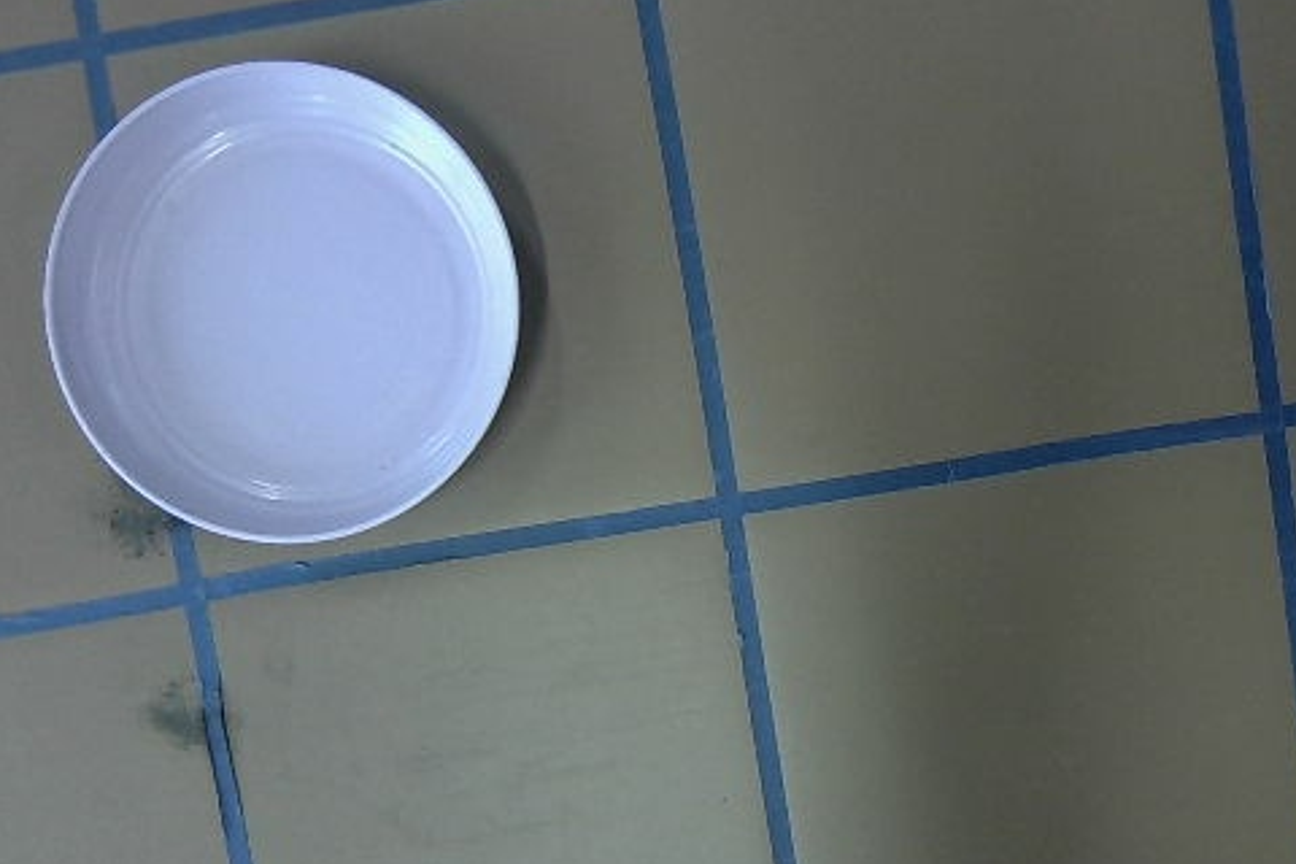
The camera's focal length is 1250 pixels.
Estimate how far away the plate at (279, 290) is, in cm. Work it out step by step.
Actual size ≈ 19.8 cm
Edge pixels: (280, 63), (280, 541)
Apparent size = 541 − 63 = 478 px
Depth = focal length × actual size ÷ apparent size = 1250 × 19.8 ÷ 478 = 51.8 cm
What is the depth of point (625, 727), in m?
0.554
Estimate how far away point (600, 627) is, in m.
0.552
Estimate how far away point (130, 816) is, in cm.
55.7
